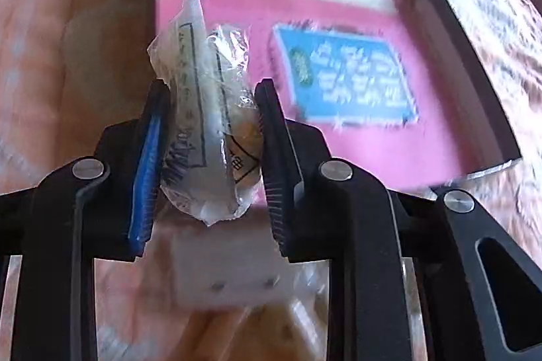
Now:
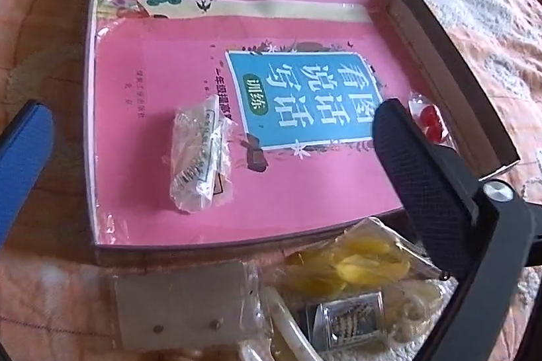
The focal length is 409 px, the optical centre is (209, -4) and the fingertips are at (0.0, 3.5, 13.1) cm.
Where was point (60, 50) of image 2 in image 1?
[117, 6]
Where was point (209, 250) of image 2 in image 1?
[262, 211]
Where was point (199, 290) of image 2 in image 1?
[258, 250]
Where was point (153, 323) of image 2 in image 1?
[211, 281]
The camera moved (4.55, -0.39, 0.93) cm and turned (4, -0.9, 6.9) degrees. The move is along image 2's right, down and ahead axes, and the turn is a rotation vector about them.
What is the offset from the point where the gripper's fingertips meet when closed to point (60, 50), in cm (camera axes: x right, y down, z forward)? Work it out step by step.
In image 1: (117, 6)
Lens distortion: too large to triangulate
Depth by eye ≈ 26.2 cm
Right of the camera ≈ -10.1 cm
Down from the camera ≈ 3.7 cm
Offset = (right, down, depth) − fingertips = (-10.1, 3.7, 26.2) − (0.0, 3.5, 13.1) = (-10.1, 0.2, 13.1) cm
Between the fingers? no
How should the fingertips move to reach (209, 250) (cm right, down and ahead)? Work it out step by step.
In image 1: (262, 211)
Lens distortion: too large to triangulate
Depth by eye ≈ 16.9 cm
Right of the camera ≈ 0.0 cm
Down from the camera ≈ 12.2 cm
Offset = (right, down, depth) − fingertips = (0.0, 12.2, 16.9) − (0.0, 3.5, 13.1) = (0.0, 8.7, 3.8) cm
Between the fingers? no
